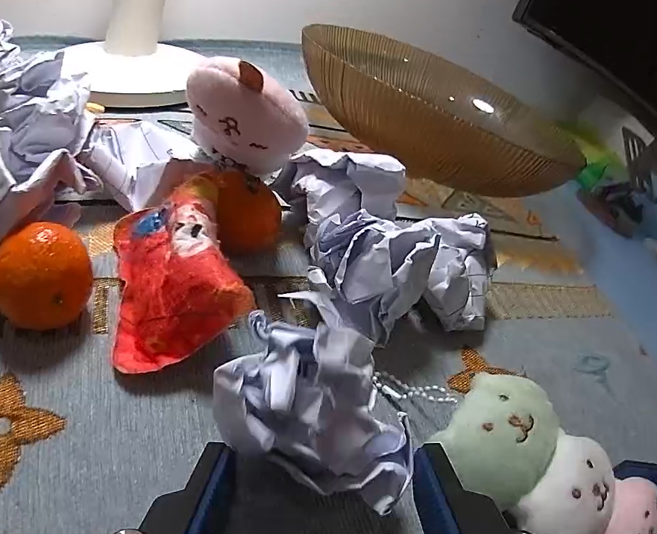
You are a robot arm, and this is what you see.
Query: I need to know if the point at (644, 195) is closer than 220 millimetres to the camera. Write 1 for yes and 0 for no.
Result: 0
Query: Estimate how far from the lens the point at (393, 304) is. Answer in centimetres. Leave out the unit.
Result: 18.2
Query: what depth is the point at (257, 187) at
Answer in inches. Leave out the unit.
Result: 8.1
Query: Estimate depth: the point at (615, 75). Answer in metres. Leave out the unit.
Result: 0.482
